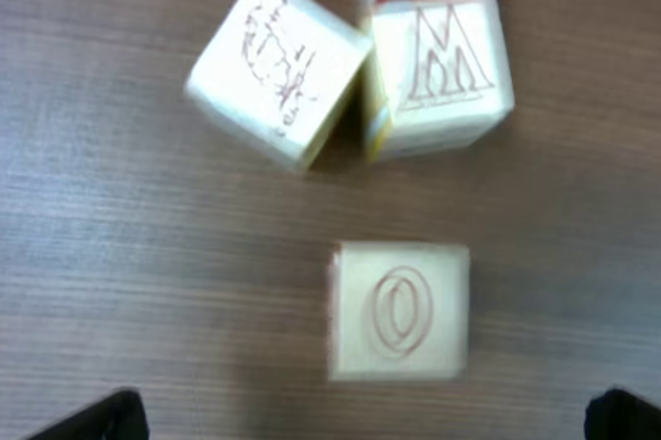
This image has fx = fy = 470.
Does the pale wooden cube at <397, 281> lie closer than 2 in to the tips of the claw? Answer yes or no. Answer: yes
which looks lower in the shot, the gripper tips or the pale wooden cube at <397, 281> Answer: the gripper tips
